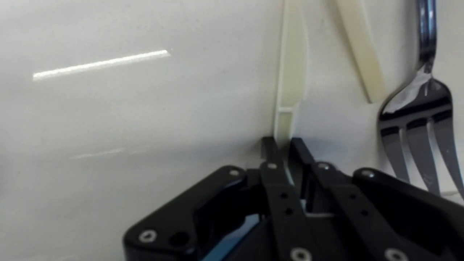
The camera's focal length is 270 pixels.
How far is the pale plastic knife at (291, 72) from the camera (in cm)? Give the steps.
Real span ≈ 1.7 cm
Edge pixels: (278, 71), (306, 74)
Apparent span = √((306 - 278)² + (74 - 71)²) = 28 px
Depth = focal length · real span / apparent span = 270 · 1.7 / 28 = 16.4 cm
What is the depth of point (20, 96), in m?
0.16
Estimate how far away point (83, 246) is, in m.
0.21
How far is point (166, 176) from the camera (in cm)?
18.5
